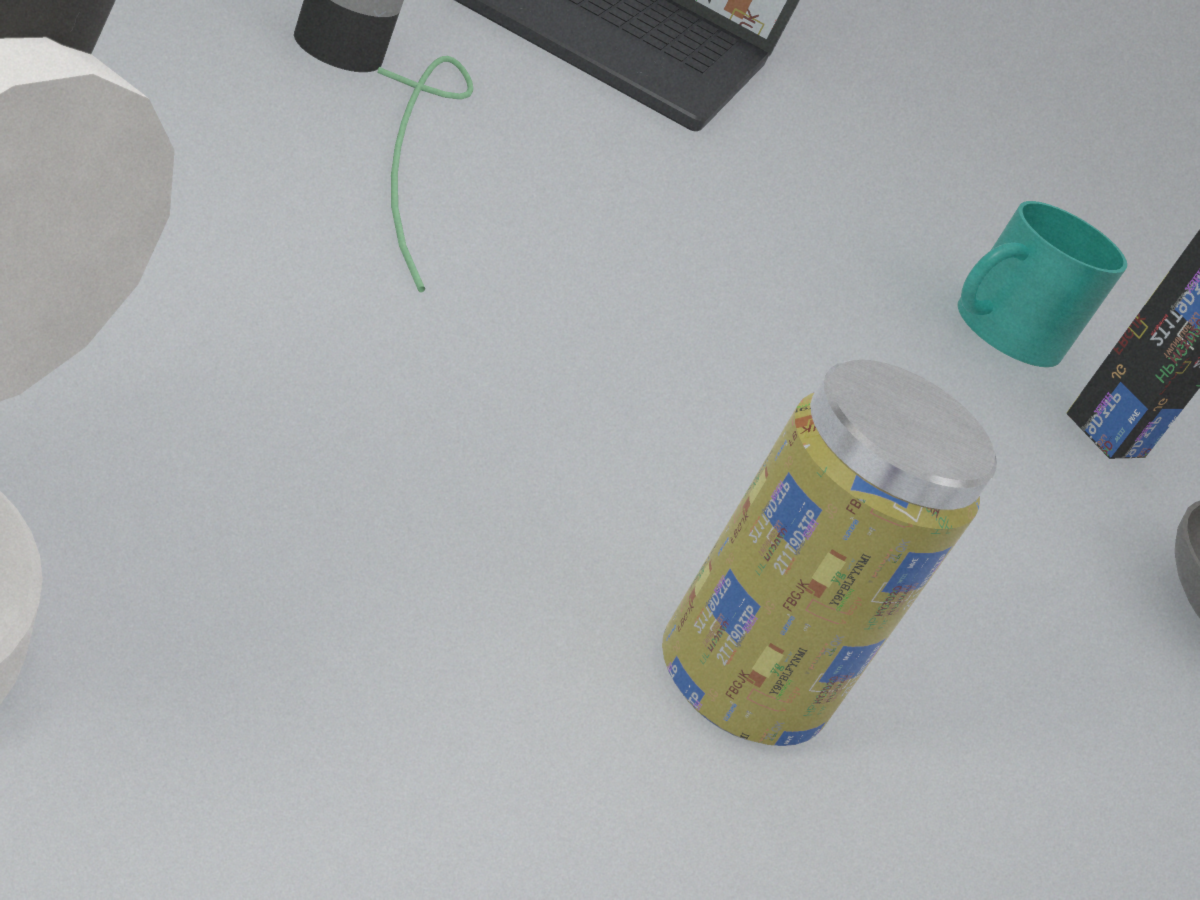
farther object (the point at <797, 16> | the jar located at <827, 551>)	the point at <797, 16>
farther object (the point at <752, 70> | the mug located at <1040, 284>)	the point at <752, 70>
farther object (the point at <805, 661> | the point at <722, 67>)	the point at <722, 67>
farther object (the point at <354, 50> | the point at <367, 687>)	the point at <354, 50>
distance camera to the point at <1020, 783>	27.0 inches
